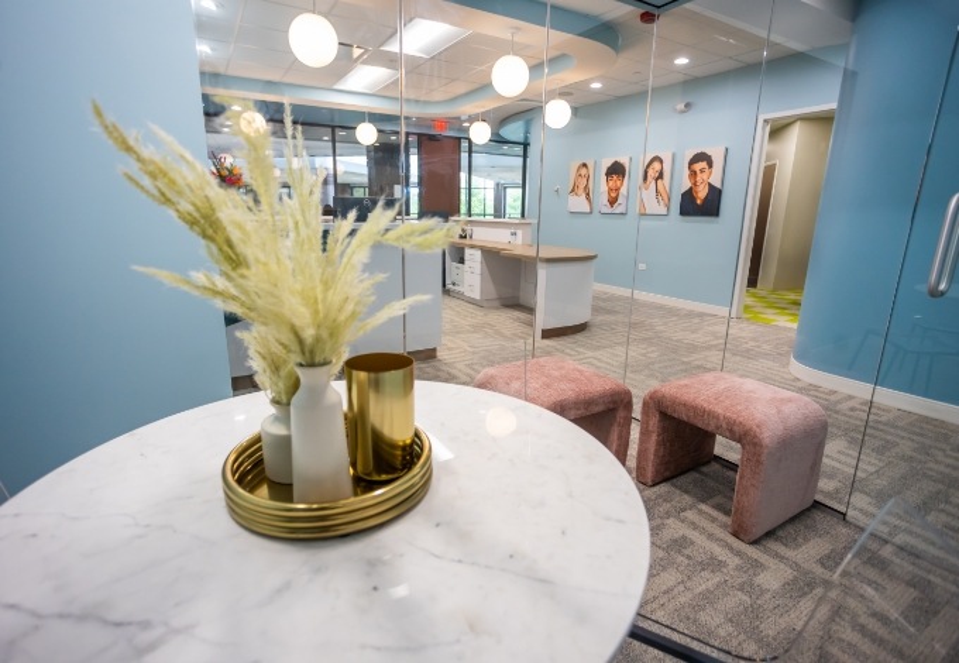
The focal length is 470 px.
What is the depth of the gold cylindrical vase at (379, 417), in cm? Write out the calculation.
Endpoints: (378, 352), (382, 481)
True span ≈ 22.8 cm
Span in pixels = √((382 - 378)² + (481 - 352)²) = 129 px
Depth = focal length · true span / span in pixels = 470 · 22.8 / 129 = 83.1 cm
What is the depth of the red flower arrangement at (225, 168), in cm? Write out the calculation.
Endpoints: (227, 153), (227, 186)
True span ≈ 18.5 cm
Span in pixels = 186 - 153 = 33 px
Depth = focal length · true span / span in pixels = 470 · 18.5 / 33 = 263.5 cm
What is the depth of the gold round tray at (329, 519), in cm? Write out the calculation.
Endpoints: (222, 488), (431, 481)
True span ≈ 32.0 cm
Span in pixels = √((431 - 222)² + (488 - 481)²) = 209 px
Depth = focal length · true span / span in pixels = 470 · 32.0 / 209 = 72.0 cm
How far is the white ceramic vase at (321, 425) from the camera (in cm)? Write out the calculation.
Endpoints: (319, 365), (323, 502)
True span ≈ 21.3 cm
Span in pixels = √((323 - 319)² + (502 - 365)²) = 137 px
Depth = focal length · true span / span in pixels = 470 · 21.3 / 137 = 73.1 cm
